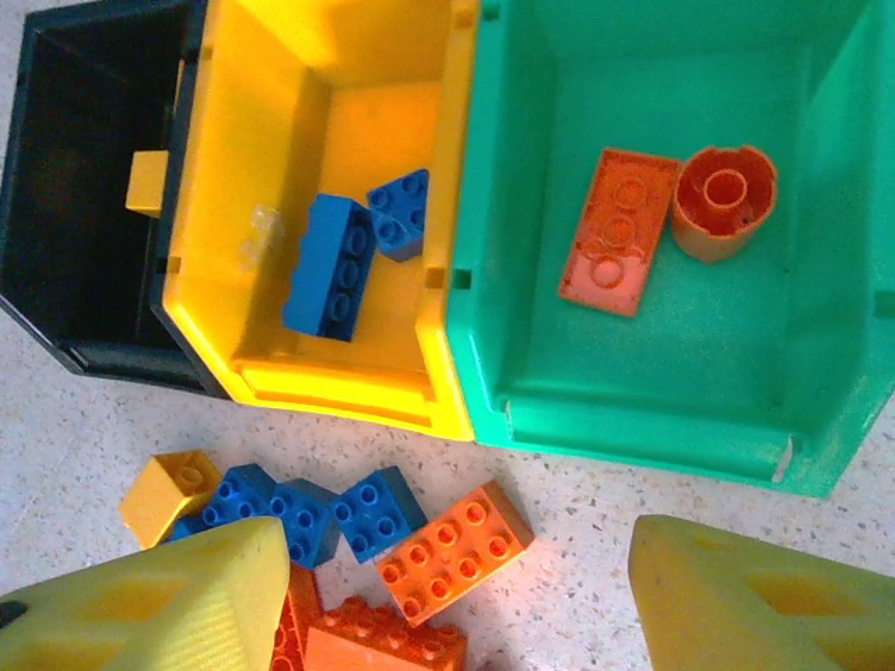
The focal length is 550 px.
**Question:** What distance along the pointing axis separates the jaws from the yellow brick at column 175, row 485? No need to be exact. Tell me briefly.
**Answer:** Roughly 14cm.

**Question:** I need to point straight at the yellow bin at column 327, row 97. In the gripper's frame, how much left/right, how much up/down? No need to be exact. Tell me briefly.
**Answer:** Go 7cm left and 6cm up.

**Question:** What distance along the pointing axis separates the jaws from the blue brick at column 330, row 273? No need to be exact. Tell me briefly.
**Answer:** Roughly 16cm.

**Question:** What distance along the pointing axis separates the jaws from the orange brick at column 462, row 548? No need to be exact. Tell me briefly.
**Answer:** Roughly 10cm.

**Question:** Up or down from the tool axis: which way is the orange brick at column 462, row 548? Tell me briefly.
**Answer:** It's down in the gripper's frame.

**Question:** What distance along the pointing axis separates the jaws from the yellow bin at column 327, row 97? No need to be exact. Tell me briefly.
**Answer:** Roughly 24cm.

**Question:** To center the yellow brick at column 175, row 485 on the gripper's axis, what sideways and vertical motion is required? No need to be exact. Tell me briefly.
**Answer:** It's 14cm left and 11cm down in the gripper's frame.

